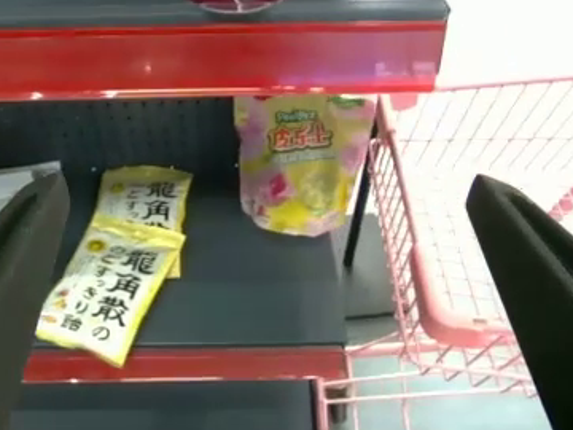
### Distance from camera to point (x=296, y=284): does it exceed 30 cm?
yes

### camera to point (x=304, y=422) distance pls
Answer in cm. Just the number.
93.5

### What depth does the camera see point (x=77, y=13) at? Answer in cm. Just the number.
28.0

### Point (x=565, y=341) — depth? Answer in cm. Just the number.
9.4

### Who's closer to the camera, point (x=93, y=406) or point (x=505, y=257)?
point (x=505, y=257)

